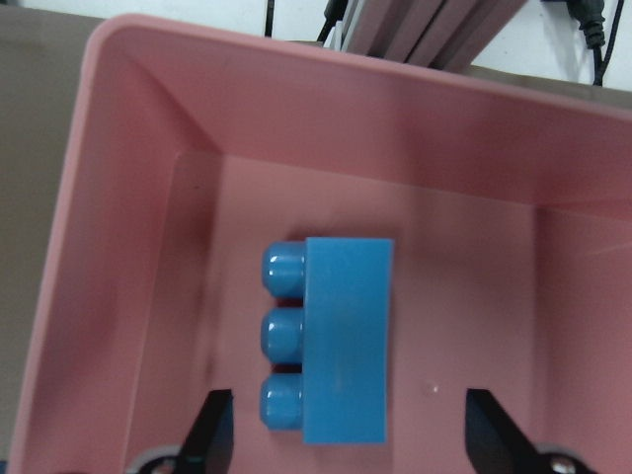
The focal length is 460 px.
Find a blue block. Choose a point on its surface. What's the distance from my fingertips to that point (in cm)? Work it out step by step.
Where the fingertips would meet: pixel (354, 403), depth: about 16.0 cm
Blue block: pixel (334, 335), depth: about 21.5 cm
Ahead = object depth - fingertip depth = 21.5 - 16.0 = 5.5 cm
Right of the fingertips: about -0.5 cm
Down from the fingertips: about -1.2 cm
Total distance = sqrt(ahead^2 + right^2 + down^2) = sqrt(5.5^2 + (-0.5)^2 + (-1.2)^2) = 5.7 cm
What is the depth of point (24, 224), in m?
0.236
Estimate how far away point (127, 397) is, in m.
0.223
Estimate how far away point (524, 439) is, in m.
0.123
